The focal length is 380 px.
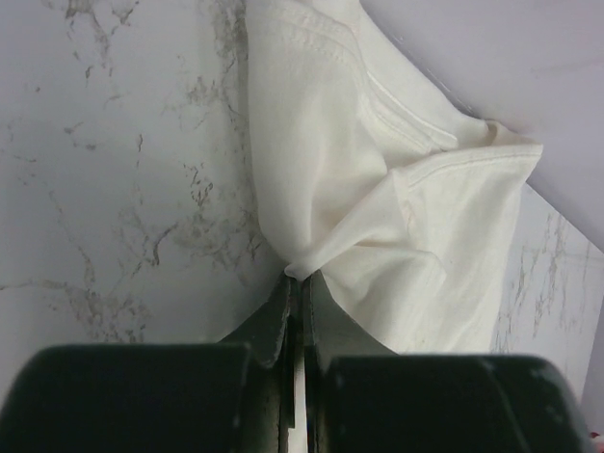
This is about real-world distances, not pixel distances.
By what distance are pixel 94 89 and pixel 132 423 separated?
3.78 inches

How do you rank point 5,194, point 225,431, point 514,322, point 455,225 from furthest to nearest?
point 514,322 → point 455,225 → point 5,194 → point 225,431

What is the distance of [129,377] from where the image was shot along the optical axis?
3.2 centimetres

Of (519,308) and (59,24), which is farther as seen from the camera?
(519,308)

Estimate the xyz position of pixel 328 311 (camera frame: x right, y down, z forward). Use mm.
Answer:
(7, 22, 97)

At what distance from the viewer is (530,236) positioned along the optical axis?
0.34 meters

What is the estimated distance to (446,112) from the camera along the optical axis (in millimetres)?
199

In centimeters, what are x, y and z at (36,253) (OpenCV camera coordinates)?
(-6.8, 0.7, 9.6)

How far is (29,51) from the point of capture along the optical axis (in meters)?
0.09

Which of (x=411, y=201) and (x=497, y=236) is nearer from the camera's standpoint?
(x=411, y=201)

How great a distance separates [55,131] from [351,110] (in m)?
0.10

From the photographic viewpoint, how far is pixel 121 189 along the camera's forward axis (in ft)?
0.35

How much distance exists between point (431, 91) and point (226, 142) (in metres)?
0.12

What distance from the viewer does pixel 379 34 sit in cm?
15.8

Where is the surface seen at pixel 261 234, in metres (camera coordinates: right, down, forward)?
(-0.015, 0.003, 0.142)

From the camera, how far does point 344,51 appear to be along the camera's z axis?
138mm

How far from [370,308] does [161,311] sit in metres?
0.09

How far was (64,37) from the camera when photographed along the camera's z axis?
9.3 cm

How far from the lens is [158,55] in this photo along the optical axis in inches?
4.27

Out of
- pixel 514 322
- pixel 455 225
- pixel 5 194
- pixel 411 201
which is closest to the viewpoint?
pixel 5 194

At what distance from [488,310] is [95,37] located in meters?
0.26

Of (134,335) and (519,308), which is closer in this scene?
(134,335)
